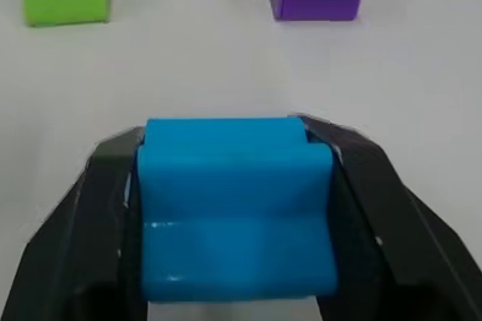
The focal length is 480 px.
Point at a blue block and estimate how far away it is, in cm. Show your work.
Position in the image: (234, 203)
Edges: (235, 119), (240, 300)
Apparent size = sqrt((240 - 235)^2 + (300 - 119)^2) = 181 px
Actual size: about 2.8 cm
Depth = focal length * actual size / apparent size = 480 * 2.8 / 181 = 7.4 cm
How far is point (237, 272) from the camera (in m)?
0.071
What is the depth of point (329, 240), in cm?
7.1
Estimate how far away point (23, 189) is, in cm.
13.4
